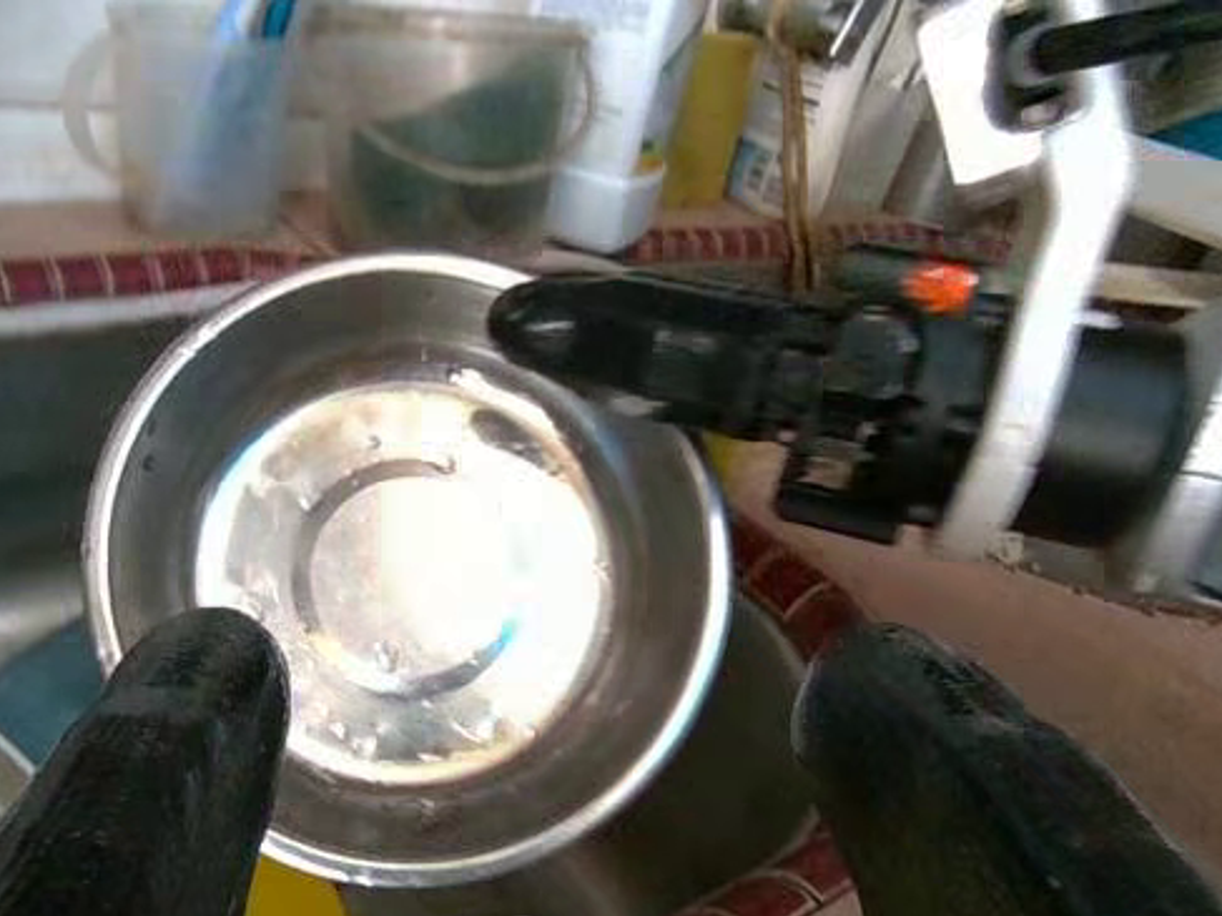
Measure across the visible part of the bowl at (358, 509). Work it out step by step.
Physical span ≈ 14.1 cm
Endpoints: (200, 327), (618, 808)
Apparent span = √((618 − 200)² + (808 − 327)²) = 637 px
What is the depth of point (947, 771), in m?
0.077
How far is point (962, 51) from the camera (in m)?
0.185
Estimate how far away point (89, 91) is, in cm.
40.0
